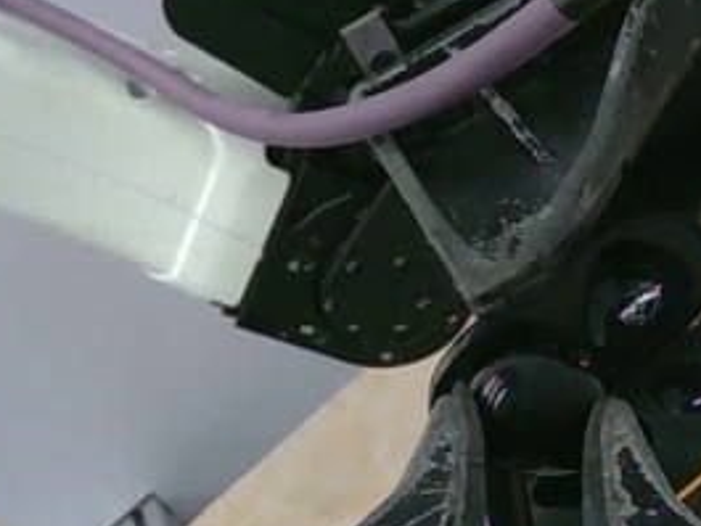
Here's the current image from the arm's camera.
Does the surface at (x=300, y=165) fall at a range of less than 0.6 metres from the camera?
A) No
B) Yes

B

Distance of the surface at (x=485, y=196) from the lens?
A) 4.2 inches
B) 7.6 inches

B

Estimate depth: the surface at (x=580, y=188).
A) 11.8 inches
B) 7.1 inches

B

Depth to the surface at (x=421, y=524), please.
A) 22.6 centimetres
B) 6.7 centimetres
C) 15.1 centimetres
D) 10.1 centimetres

D

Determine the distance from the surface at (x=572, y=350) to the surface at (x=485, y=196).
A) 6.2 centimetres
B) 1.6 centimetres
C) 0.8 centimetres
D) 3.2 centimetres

D

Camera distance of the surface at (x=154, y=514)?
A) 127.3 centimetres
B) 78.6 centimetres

B

